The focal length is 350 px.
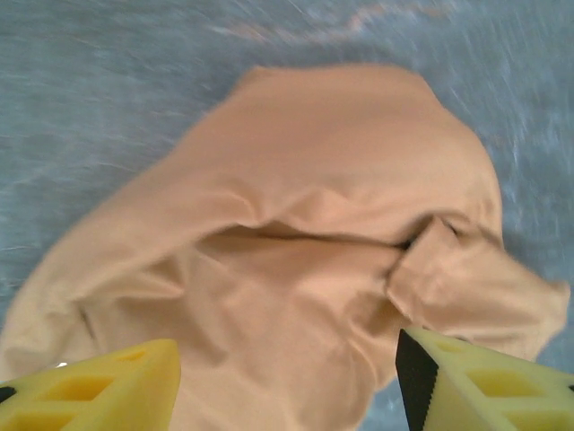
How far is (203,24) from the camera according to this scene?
22.2 cm

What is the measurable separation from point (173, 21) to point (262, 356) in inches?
8.11

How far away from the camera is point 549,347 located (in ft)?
0.963

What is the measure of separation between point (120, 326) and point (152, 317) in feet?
0.062

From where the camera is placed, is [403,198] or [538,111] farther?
[538,111]

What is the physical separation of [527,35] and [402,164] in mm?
176

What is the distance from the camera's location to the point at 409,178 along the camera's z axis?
21.3 centimetres

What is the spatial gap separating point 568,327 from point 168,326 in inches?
12.77

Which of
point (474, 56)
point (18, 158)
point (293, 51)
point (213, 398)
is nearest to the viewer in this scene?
point (213, 398)

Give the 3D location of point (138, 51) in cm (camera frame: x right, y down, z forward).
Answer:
(-8.8, -10.1, 21.5)

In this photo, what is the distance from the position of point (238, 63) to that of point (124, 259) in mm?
142

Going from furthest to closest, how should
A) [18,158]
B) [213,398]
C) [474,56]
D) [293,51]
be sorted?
[474,56], [293,51], [18,158], [213,398]

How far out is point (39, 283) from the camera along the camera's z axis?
0.171 meters

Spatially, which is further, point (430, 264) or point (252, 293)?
point (430, 264)

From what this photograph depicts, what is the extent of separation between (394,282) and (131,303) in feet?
0.521

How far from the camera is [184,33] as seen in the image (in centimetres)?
22.0

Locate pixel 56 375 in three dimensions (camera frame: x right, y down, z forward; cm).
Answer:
(-4.5, 3.2, 7.0)

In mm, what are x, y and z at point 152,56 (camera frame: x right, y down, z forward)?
(-81, -99, 216)

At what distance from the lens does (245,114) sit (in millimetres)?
211

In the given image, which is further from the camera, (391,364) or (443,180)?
(391,364)

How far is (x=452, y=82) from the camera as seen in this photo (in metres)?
0.261

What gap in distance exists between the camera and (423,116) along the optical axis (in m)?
0.210

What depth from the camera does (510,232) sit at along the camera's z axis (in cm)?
27.9
